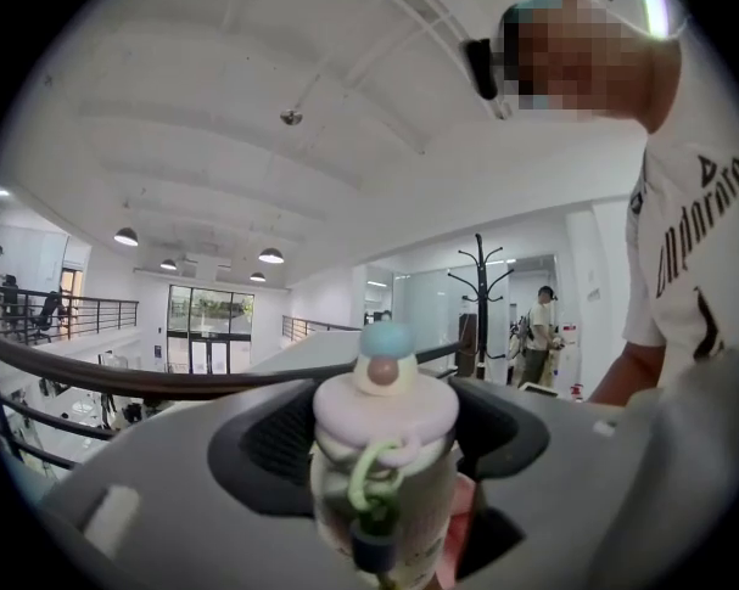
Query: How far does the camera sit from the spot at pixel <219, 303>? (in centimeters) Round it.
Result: 568 cm
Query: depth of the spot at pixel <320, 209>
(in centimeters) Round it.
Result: 409 cm
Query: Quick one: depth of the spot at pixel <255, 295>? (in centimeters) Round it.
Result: 629 cm
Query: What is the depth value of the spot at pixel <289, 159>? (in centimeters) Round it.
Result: 254 cm
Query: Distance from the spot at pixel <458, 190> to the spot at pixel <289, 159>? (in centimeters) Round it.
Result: 271 cm
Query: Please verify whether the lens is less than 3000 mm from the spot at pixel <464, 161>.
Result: yes
